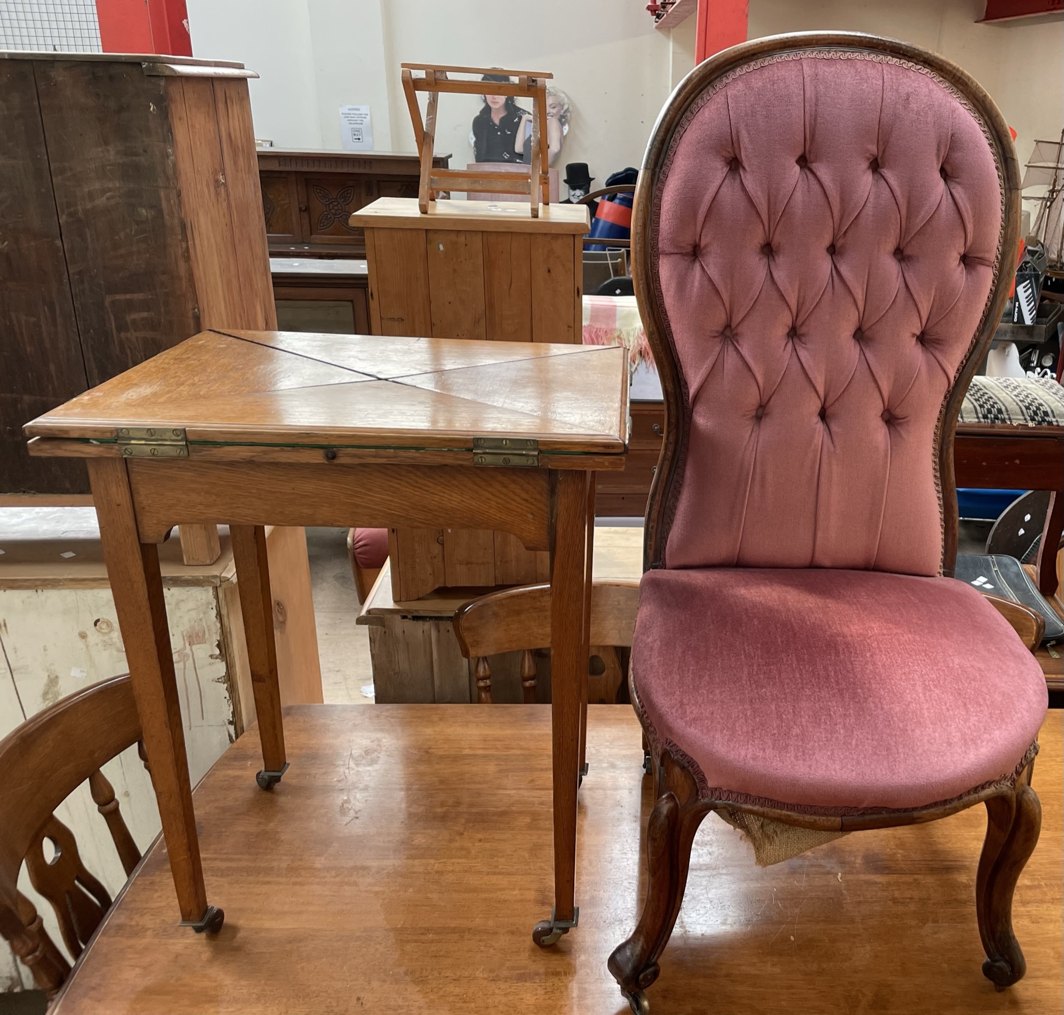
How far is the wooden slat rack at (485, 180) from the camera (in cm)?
159.6
